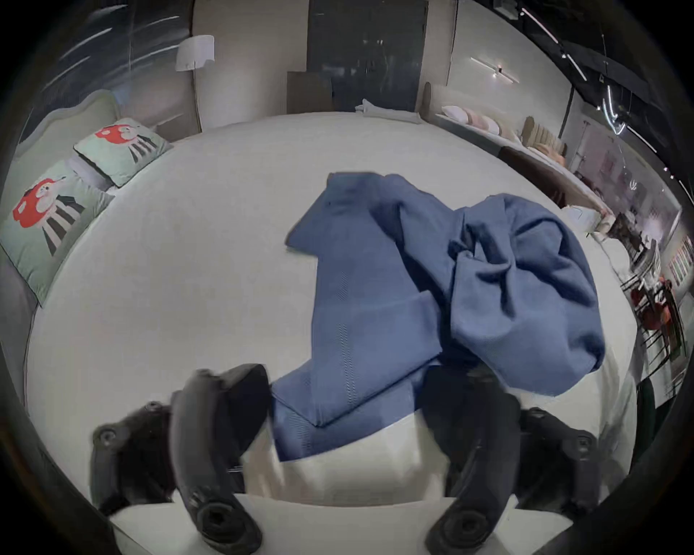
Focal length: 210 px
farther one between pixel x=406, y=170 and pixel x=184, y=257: pixel x=406, y=170
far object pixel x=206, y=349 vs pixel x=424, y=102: pixel x=424, y=102
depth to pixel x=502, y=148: 119.5 cm
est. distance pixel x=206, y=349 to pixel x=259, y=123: 101.4 cm
